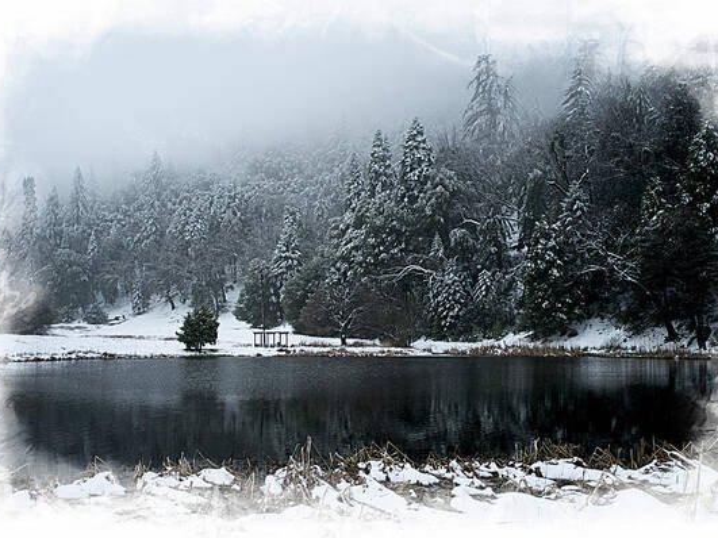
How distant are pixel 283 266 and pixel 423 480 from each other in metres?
53.6

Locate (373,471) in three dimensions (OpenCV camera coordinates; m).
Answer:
(0.19, 2.59, 7.97)

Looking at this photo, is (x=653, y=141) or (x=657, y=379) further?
(x=653, y=141)

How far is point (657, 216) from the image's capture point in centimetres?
3121

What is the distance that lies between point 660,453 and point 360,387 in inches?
411

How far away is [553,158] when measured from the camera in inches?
1848

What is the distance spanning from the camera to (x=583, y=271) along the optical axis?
34.4 meters

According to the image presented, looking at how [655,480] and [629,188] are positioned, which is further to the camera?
[629,188]

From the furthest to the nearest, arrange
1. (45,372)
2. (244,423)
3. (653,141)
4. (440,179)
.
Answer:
(440,179)
(653,141)
(45,372)
(244,423)

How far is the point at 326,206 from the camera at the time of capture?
242ft

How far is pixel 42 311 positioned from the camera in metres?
42.5

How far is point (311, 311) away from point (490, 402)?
2990 cm

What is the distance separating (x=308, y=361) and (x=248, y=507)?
72.2 feet

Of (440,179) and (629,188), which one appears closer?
(629,188)

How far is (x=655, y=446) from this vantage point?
29.4 ft

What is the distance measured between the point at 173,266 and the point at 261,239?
13.5m

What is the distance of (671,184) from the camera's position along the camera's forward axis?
120ft

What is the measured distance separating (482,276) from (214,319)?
18443 millimetres

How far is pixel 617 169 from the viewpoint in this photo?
41233 mm

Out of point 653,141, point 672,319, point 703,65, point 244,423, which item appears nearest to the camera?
point 244,423

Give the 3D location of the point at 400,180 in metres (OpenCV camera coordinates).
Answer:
(3.53, -7.45, 52.27)

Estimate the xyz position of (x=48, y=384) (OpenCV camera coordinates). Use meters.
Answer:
(-9.35, 3.47, 18.82)

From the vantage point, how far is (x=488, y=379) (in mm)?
20107
